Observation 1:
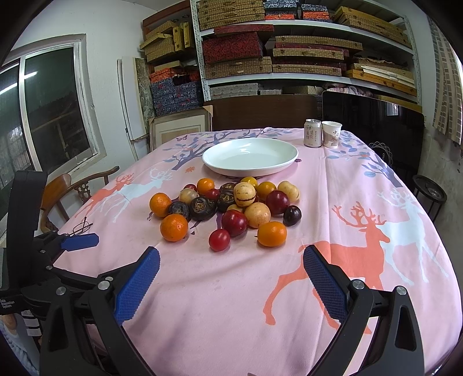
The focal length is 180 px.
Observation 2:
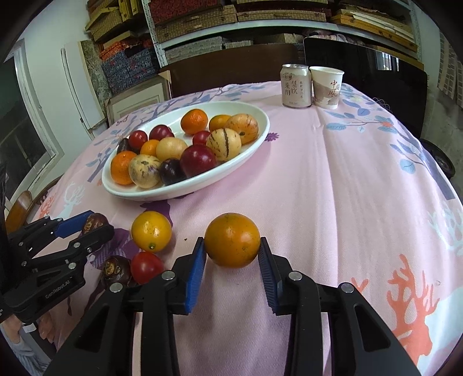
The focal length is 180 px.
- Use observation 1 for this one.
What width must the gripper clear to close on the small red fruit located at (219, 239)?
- 3.1 cm
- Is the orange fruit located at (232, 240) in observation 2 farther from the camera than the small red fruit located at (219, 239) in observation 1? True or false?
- False
